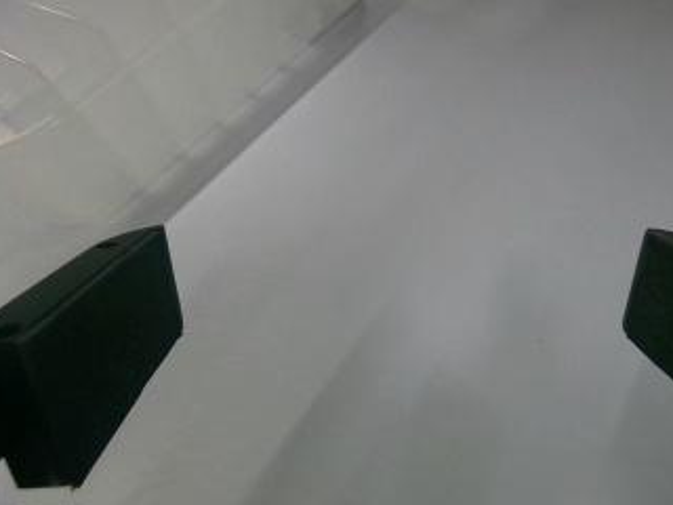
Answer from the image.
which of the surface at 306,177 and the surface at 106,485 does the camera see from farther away The surface at 306,177.
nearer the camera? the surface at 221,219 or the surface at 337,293 The surface at 337,293.
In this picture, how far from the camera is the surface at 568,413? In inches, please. 4.8 in.
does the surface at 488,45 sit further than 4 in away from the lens Yes.
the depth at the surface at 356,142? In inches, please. 8.0 in.
